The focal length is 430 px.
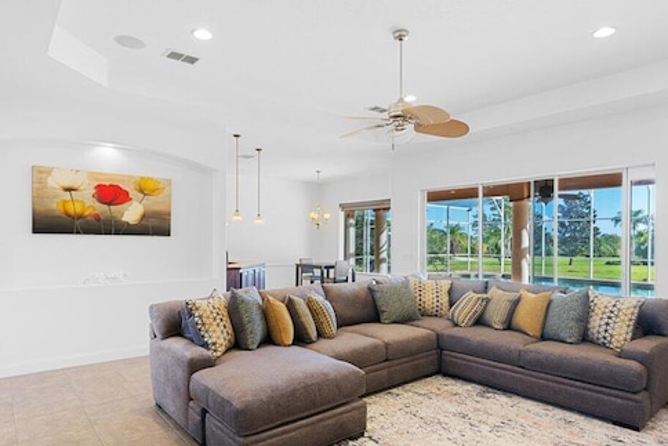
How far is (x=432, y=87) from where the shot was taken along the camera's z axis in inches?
195

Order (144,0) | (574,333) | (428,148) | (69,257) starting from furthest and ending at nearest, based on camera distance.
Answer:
(428,148)
(69,257)
(574,333)
(144,0)

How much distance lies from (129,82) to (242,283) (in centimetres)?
405

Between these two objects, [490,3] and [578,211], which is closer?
[490,3]

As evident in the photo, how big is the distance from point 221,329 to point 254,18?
2.39 metres

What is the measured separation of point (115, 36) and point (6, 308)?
2.89 meters

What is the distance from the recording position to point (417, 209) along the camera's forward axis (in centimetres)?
728

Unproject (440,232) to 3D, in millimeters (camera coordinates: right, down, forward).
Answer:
(1869, 178, 7549)

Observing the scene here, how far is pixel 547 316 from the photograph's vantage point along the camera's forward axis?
4003 millimetres

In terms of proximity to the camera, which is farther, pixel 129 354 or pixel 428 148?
pixel 428 148

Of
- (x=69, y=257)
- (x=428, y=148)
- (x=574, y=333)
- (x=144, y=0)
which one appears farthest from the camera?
(x=428, y=148)

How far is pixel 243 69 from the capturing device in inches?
171

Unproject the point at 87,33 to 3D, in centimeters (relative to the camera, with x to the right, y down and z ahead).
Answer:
(-202, -154, 362)

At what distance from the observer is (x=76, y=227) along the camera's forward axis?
488cm

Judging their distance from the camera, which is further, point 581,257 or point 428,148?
point 428,148

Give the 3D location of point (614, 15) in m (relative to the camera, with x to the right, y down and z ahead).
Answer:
(2.17, -1.59, 3.40)

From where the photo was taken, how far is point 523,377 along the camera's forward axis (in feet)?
12.0

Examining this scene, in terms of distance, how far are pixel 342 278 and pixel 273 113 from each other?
4.84 meters

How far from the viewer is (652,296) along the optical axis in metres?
4.84

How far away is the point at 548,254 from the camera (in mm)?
5755

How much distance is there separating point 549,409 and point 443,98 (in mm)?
3577

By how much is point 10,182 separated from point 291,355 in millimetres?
3620

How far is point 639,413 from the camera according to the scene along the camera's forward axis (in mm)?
3045
